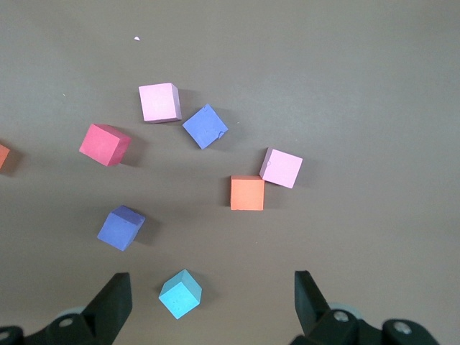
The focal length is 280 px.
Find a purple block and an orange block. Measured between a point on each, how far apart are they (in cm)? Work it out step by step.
Purple block: pixel (280, 169), depth ≈ 51.8 cm
Orange block: pixel (248, 188), depth ≈ 52.3 cm
Offset across the image ≈ 7.0 cm
Depth offset = 52.3 - 51.8 = 0.5 cm
Distance = sqrt(offset across the image^2 + depth offset^2) = sqrt(7.0^2 + 0.5^2) = 7.0 cm
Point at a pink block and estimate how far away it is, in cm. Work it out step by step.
Location: (104, 144)
Edge pixels: (86, 135), (123, 153)
Size in the image = sqrt((123 - 86)^2 + (153 - 135)^2) = 41 px
Physical size ≈ 7.5 cm
Distance = focal length * physical size / size in the image = 280 * 7.5 / 41 = 51.2 cm
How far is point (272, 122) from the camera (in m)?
0.565
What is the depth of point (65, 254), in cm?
60.3
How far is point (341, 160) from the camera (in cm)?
57.4
